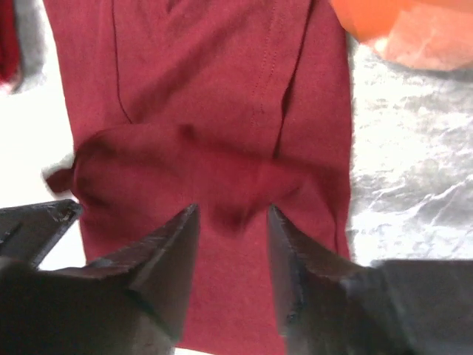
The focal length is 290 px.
end effector tip to the cloth seen at (211, 103) distance:
10.3 cm
